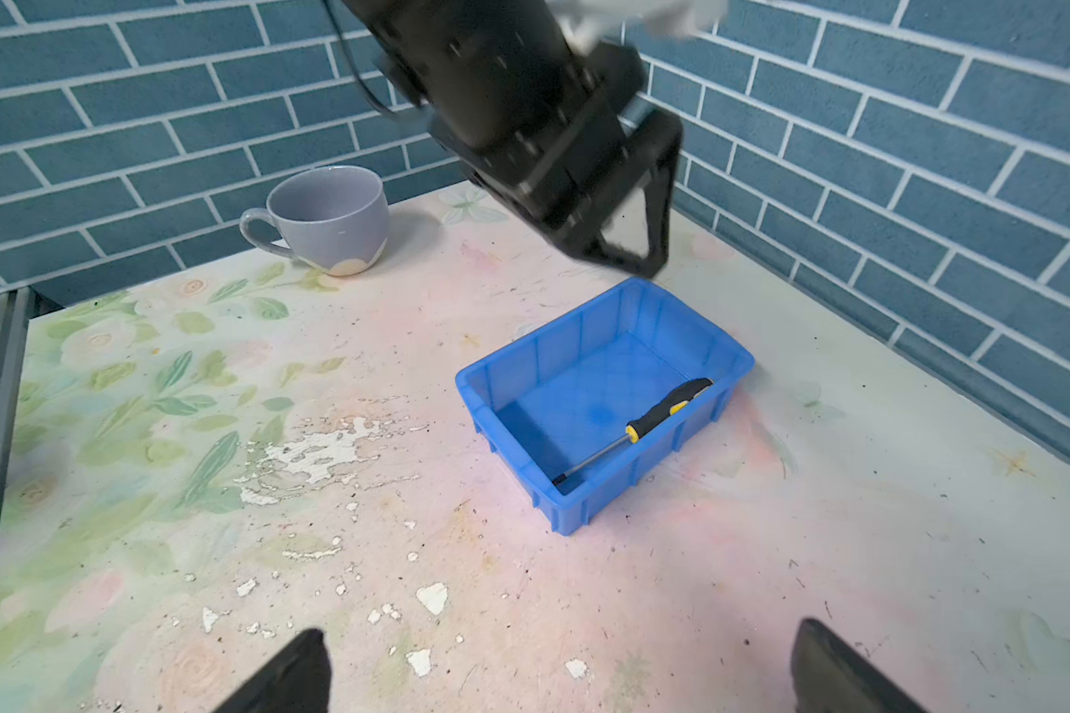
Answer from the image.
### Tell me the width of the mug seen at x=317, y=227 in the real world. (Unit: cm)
13.7

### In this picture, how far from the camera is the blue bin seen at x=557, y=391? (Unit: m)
0.422

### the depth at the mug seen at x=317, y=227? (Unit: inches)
18.8

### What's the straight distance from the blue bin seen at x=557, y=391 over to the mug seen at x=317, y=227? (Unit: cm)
29.5

